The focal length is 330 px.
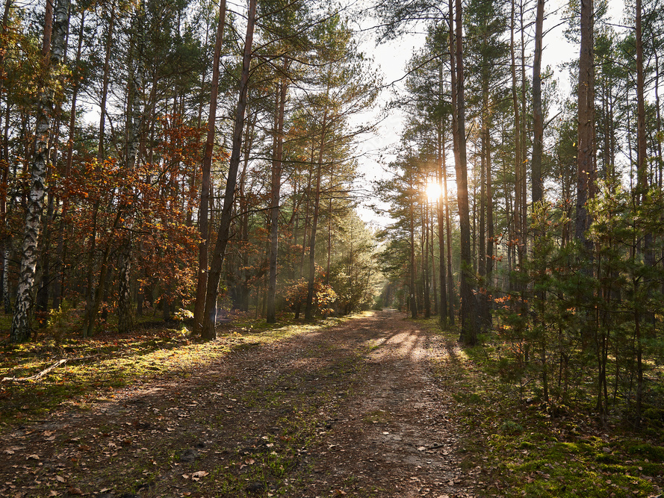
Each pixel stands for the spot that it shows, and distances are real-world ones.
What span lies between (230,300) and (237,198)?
277 inches

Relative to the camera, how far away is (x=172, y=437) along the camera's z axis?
172 inches

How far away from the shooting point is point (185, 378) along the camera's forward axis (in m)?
6.84

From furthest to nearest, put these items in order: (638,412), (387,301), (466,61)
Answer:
(387,301) → (466,61) → (638,412)

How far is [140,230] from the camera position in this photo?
32.3 ft

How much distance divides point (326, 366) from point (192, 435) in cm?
463

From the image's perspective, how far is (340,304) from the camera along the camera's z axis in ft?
88.6

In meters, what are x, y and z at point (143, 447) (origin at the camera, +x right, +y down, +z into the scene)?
(-2.28, 2.40, 4.03)

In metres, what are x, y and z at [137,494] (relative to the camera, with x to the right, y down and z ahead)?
(-1.84, 2.33, 3.17)

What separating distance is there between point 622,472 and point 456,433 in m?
1.87

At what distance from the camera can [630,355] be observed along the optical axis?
3.92m

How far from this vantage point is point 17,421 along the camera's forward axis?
423 centimetres

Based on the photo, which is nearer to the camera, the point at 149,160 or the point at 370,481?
the point at 370,481

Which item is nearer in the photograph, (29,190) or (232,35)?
(29,190)

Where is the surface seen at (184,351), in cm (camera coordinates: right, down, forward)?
(-398, 277, 902)

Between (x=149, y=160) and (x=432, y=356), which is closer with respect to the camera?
(x=432, y=356)

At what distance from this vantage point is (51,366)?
6155 millimetres

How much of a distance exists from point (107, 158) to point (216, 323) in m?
9.88

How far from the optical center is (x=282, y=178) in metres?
21.1

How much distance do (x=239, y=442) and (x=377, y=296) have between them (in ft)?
189

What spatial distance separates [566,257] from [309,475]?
432 cm

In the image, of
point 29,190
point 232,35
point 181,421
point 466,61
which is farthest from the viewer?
point 466,61

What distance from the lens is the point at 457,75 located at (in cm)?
1125
